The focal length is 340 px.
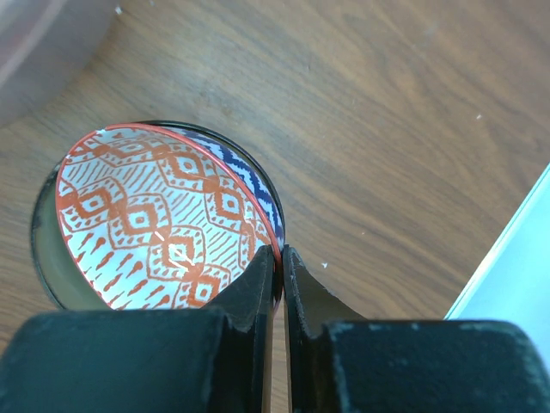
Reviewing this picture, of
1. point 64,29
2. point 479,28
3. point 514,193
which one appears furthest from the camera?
point 514,193

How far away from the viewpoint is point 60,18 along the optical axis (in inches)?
7.75

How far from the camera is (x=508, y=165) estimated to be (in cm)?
31.3

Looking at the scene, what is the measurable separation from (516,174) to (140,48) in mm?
337

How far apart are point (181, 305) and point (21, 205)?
0.424ft

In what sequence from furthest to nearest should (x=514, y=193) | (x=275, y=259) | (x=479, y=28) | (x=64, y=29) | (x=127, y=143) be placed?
(x=514, y=193) > (x=479, y=28) > (x=64, y=29) > (x=127, y=143) > (x=275, y=259)

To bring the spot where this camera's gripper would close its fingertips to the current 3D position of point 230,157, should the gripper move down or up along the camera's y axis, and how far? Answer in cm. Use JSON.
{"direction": "up", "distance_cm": 4.0}

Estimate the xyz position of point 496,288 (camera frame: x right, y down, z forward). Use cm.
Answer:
(23.3, 8.3, 36.3)

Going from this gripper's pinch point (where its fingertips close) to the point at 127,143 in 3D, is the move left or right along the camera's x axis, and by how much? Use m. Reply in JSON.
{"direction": "left", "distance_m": 0.070}

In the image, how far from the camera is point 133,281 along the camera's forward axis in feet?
0.602

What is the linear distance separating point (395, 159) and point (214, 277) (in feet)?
0.587

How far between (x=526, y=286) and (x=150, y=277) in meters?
0.370

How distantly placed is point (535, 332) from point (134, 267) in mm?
366

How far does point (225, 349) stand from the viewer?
0.041 meters

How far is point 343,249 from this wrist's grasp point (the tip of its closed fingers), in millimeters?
150

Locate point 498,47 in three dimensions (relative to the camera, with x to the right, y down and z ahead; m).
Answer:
(0.182, -0.137, 0.279)

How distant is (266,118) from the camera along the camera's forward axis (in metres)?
0.244

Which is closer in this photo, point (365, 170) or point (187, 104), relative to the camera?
point (187, 104)

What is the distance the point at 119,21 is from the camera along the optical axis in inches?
8.08

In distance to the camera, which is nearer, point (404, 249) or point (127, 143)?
point (127, 143)

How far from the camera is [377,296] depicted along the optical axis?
0.311 meters

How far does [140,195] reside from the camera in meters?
0.180

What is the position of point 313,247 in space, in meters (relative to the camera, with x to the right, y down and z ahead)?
(0.026, 0.029, 0.280)

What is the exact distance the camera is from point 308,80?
24.5 cm

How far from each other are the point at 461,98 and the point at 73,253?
0.304 m

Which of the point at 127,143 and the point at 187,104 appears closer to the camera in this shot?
the point at 127,143

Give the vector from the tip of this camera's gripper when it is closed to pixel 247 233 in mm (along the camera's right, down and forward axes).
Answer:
(-18, -6, 35)
